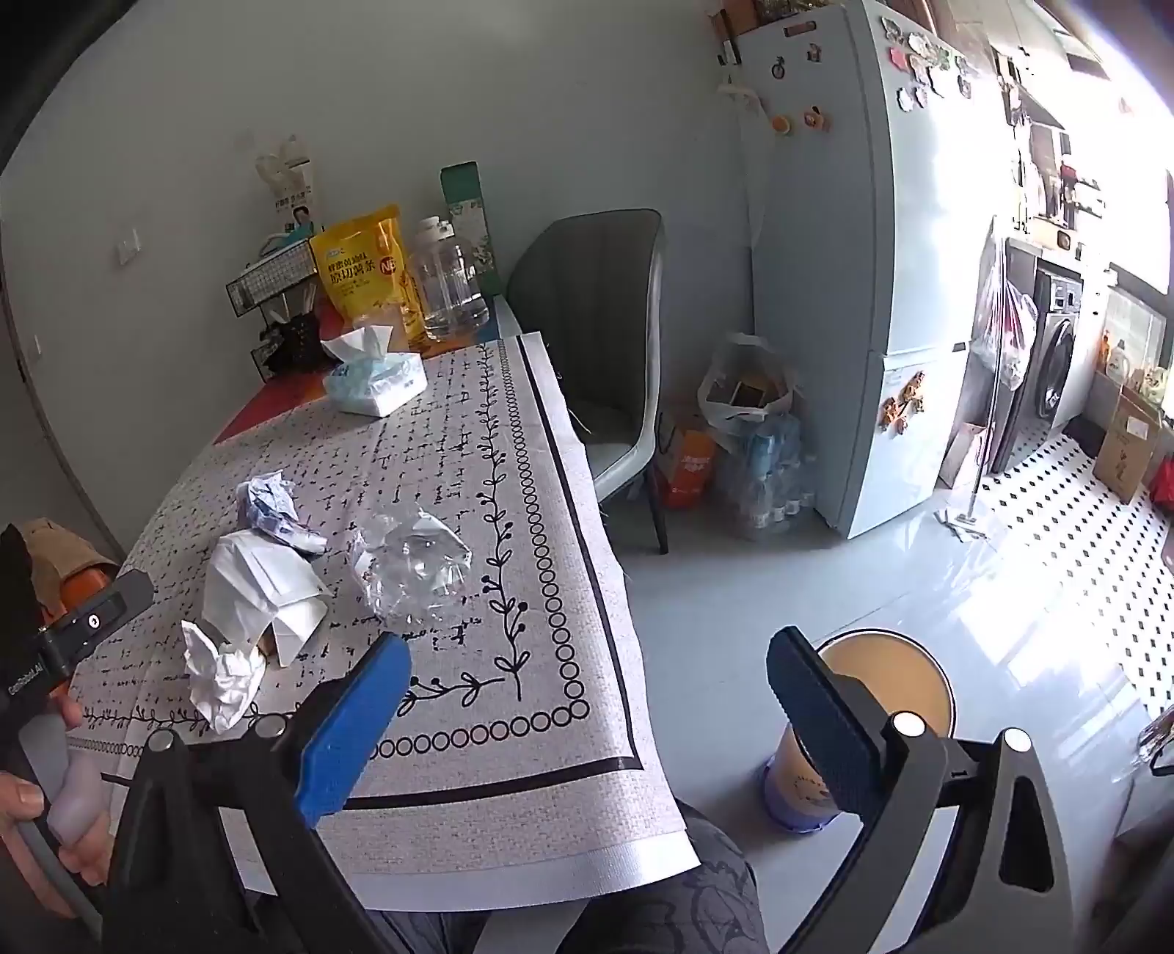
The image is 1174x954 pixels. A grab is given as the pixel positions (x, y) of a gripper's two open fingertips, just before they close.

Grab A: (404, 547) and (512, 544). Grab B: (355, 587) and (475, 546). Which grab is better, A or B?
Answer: B

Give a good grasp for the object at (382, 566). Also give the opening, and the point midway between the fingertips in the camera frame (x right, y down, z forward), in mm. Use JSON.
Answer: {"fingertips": [[354, 605], [464, 535]], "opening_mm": 90, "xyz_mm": [-118, 44, 280]}

